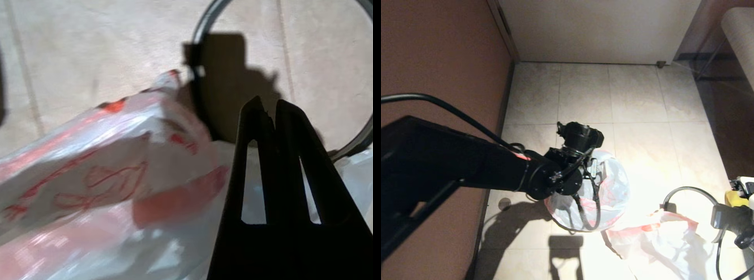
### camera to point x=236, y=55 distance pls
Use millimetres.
429

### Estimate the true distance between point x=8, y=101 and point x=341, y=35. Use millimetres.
401

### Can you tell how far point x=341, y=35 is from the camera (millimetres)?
416

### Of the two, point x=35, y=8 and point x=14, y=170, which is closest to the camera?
point x=14, y=170

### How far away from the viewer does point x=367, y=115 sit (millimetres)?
434

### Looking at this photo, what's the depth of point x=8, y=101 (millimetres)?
456

